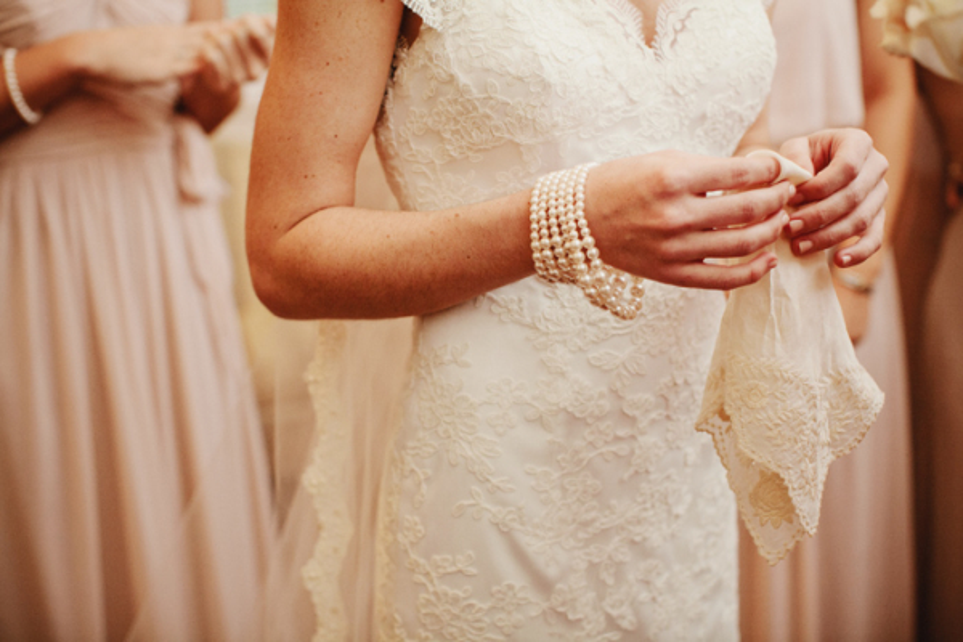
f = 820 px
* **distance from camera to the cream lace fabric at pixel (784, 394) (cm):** 55.2
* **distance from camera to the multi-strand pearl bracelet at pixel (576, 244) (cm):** 50.9
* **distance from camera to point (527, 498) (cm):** 61.3
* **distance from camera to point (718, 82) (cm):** 61.4
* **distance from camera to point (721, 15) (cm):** 62.2
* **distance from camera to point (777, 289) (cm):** 55.0
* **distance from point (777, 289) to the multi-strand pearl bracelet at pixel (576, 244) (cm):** 14.8
